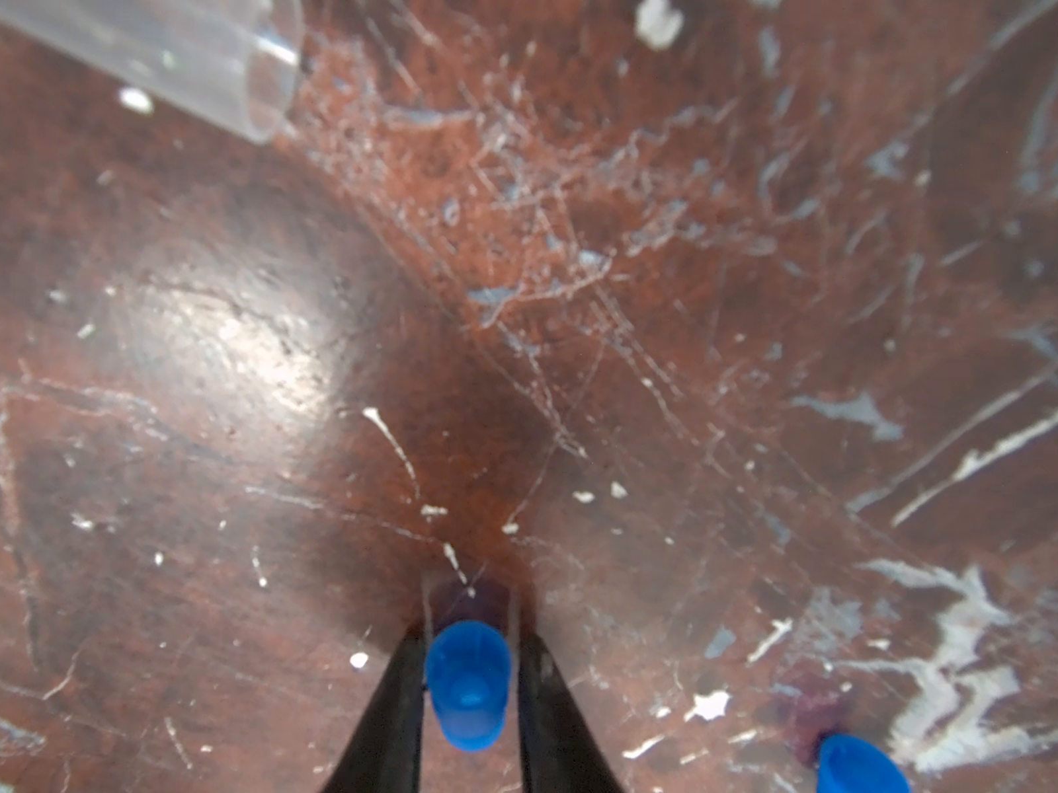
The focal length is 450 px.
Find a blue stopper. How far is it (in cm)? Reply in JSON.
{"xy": [467, 659], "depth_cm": 8.5}
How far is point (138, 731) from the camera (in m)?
0.104
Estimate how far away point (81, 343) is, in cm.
6.7
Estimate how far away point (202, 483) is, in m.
0.078
